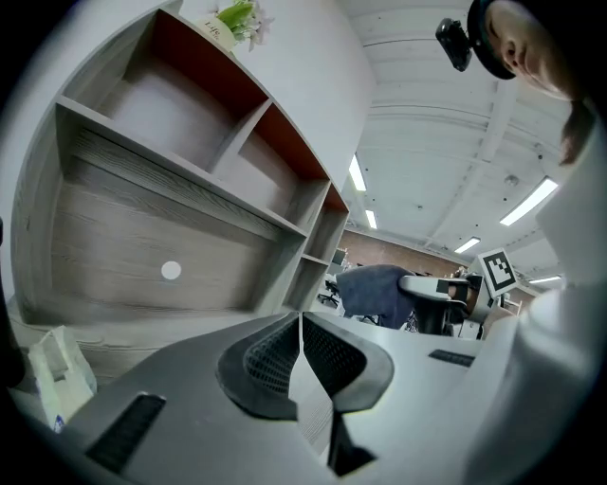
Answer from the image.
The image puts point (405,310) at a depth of 18 cm.
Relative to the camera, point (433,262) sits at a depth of 401 cm.
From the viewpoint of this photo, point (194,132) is 23 cm away.
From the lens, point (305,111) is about 44 cm away.
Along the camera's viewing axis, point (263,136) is 36 cm out.
